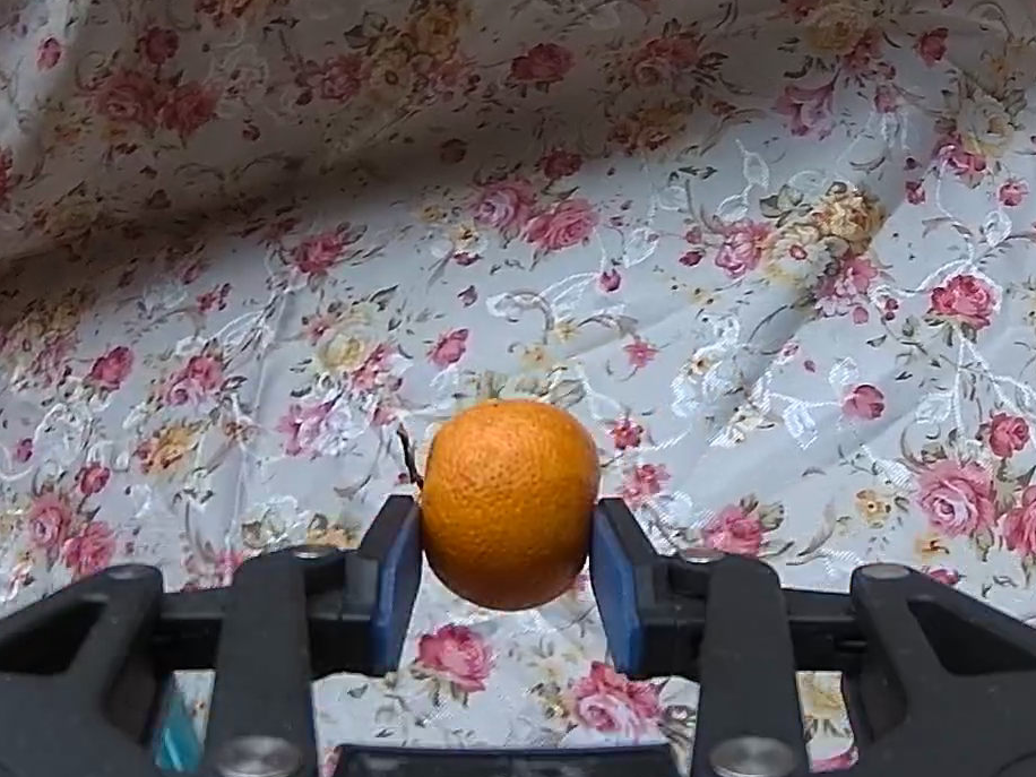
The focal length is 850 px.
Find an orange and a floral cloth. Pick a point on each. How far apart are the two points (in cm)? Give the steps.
Orange: pixel (509, 471), depth ≈ 13.7 cm
Floral cloth: pixel (785, 32), depth ≈ 33.1 cm
Offset in the image plane ≈ 18.6 cm
Depth offset = 33.1 - 13.7 = 19.4 cm
Straight-line distance = √(offset in the image plane² + depth offset²) = √(18.6² + 19.4²) = 26.9 cm
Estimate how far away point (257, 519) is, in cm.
31.8
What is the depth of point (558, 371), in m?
0.321
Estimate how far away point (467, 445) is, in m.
0.142
